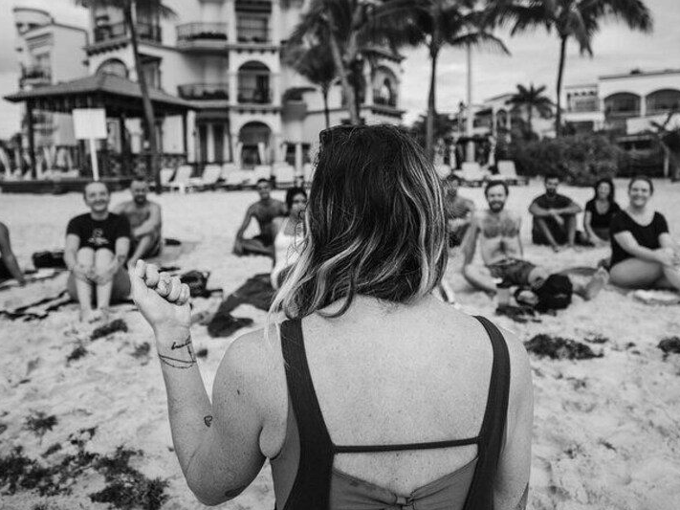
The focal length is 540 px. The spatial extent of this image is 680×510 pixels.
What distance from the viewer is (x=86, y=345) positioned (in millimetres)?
4104

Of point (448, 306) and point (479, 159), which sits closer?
point (448, 306)

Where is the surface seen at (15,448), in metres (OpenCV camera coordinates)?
(-1.57, 0.94, 2.68)

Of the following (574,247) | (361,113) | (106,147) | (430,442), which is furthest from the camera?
(361,113)

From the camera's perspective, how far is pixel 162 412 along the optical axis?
3034 millimetres

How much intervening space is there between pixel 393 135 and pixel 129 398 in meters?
2.73

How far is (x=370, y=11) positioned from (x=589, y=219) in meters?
15.2

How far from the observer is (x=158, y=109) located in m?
23.0

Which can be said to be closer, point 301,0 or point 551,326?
point 551,326

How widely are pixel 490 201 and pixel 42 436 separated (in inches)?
178

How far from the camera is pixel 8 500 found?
229 cm

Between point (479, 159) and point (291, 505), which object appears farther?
point (479, 159)

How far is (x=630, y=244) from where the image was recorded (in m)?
5.03

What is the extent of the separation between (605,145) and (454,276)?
15.6 m

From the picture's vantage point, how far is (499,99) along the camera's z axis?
47.1 metres

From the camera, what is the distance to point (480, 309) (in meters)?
4.94

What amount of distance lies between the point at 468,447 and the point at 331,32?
66.0ft

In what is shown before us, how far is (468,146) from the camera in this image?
26610 mm

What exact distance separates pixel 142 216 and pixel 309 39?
1967cm

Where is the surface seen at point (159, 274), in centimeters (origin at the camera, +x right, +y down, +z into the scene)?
(-41, 4, 125)

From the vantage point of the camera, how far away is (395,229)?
1070 millimetres

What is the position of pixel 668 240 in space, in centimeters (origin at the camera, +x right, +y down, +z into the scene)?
(309, -13, 494)

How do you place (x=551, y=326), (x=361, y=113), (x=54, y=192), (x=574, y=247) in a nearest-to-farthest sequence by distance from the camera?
(x=551, y=326) < (x=574, y=247) < (x=54, y=192) < (x=361, y=113)
